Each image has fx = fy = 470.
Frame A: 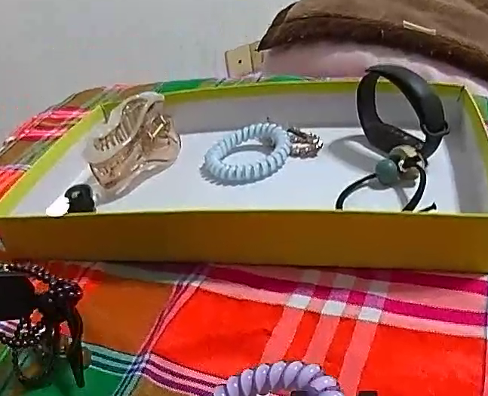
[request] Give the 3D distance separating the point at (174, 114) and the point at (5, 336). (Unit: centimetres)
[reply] 22.0 centimeters
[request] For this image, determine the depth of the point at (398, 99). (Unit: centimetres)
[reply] 29.9 centimeters
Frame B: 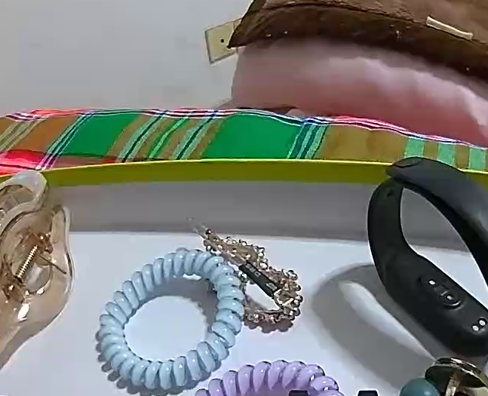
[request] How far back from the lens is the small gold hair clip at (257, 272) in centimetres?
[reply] 16.2 centimeters
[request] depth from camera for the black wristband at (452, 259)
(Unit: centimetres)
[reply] 16.3 centimeters
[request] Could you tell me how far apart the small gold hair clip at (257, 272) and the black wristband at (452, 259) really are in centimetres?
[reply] 7.5 centimeters
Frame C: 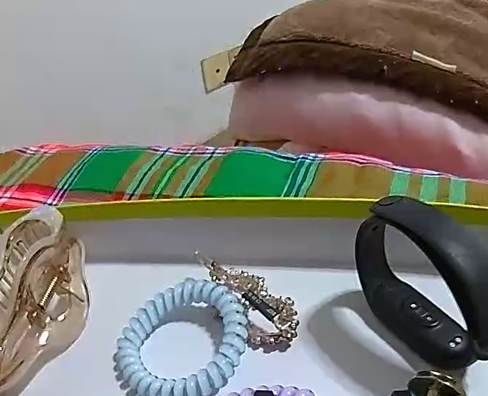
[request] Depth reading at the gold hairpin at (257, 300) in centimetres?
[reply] 18.0 centimeters
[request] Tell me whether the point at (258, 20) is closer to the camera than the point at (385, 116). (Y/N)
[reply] N
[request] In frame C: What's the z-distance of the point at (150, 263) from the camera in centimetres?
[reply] 22.7 centimeters
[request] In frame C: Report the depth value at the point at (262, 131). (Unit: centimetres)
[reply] 46.9 centimeters
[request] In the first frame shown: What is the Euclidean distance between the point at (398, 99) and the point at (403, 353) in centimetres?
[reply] 19.4 centimeters
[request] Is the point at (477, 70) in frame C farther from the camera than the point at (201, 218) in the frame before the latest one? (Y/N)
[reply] Y
